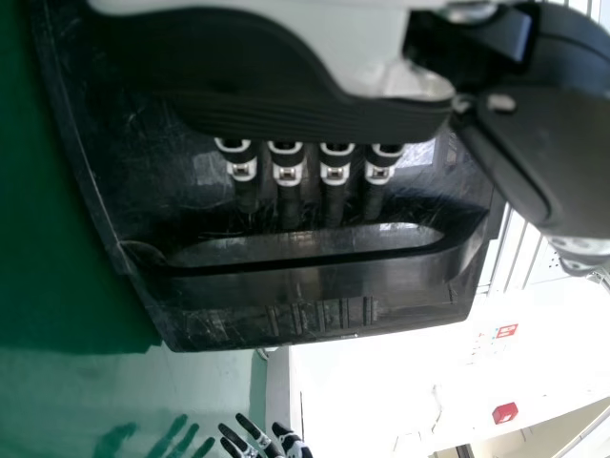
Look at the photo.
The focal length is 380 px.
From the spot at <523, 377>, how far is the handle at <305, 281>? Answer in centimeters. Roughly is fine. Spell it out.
One hundred nineteen centimetres.
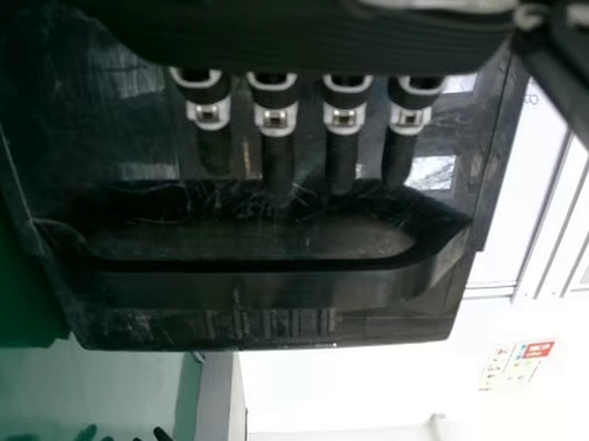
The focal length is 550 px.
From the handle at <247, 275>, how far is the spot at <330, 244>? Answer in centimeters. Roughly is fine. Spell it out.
Four centimetres.
